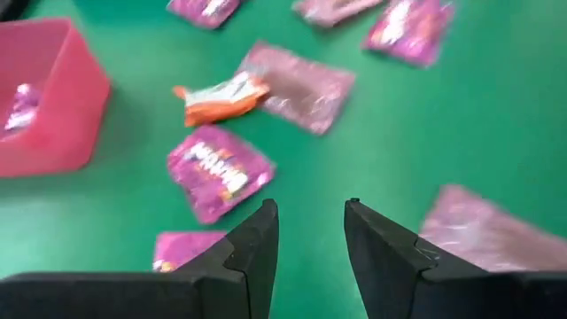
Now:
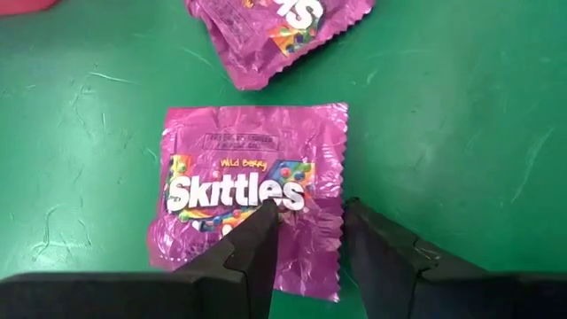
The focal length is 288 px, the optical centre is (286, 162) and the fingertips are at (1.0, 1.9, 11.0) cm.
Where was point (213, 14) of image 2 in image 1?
[187, 183]
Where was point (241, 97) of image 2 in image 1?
[203, 228]
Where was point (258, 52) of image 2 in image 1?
[212, 203]
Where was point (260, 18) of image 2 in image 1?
[213, 185]
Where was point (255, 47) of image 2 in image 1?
[210, 200]
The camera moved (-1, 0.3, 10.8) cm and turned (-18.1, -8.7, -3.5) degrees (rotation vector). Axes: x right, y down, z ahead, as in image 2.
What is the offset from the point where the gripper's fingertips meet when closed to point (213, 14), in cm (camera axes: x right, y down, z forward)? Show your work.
Same point in image 1: (187, 183)
Lens distortion: small
With the camera's turn undone = (187, 183) rotated by (18.1, 8.7, 3.5) degrees = (234, 87)
Disparity in y = 87 − 14 = 73 px
Pixels from centre = 87 − 162 = -75 px
Depth = (focal length × move down − pixels from centre × move ahead) ÷ disparity = (288 × 0.3 − (-75) × 10.8) ÷ 73 = (86.4 − (-810)) ÷ 73 = 896.4 ÷ 73 = 12.3 cm
Right of the camera = (x − centre x) × depth ÷ focal length = (213 − 286) × 12.3 ÷ 288 = -3.1 cm
Down from the camera = (y − centre y) × depth ÷ focal length = (14 − 162) × 12.3 ÷ 288 = -6.3 cm
From the fingertips = (right, down, depth) − fingertips = (-3.1, -6.3, 12.3) − (1.0, 1.9, 11.0) = (-4.1, -8.2, 1.3) cm
If I closed now, would that point be between the fingertips? no
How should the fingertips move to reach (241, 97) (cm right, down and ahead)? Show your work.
Same point in image 1: (203, 228)
Lens distortion: small
With the camera's turn undone = (203, 228) rotated by (18.1, 8.7, 3.5) degrees = (249, 131)
Disparity in y = 131 − 97 = 34 px
Pixels from centre = 131 − 162 = -31 px
Depth = (focal length × move down − pixels from centre × move ahead) ÷ disparity = (288 × 0.3 − (-31) × 10.8) ÷ 34 = (86.4 − (-334.8)) ÷ 34 = 421.2 ÷ 34 = 12.4 cm
Right of the camera = (x − centre x) × depth ÷ focal length = (241 − 286) × 12.4 ÷ 288 = -1.9 cm
Down from the camera = (y − centre y) × depth ÷ focal length = (97 − 162) × 12.4 ÷ 288 = -2.8 cm
From the fingertips = (right, down, depth) − fingertips = (-1.9, -2.8, 12.4) − (1.0, 1.9, 11.0) = (-2.9, -4.7, 1.4) cm
If I closed now, would that point be between the fingertips? no
